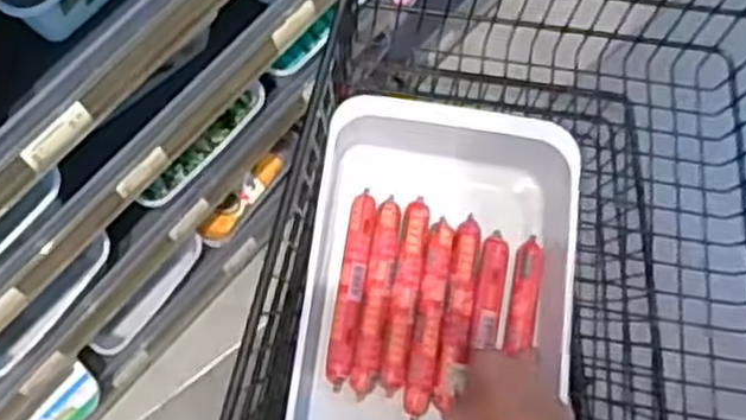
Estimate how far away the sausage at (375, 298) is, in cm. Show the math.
Edge pixels: (391, 200), (361, 396)
Actual size ≈ 17.3 cm
Size in pixels = √((391 − 361)² + (396 − 200)²) = 198 px
Focal length ≈ 890 px
Depth = focal length × actual size ÷ size in pixels = 890 × 17.3 ÷ 198 = 77.8 cm
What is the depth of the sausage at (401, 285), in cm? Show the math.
Edge pixels: (420, 199), (388, 394)
Actual size ≈ 17.1 cm
Size in pixels = √((420 − 388)² + (394 − 199)²) = 198 px
Depth = focal length × actual size ÷ size in pixels = 890 × 17.1 ÷ 198 = 76.9 cm
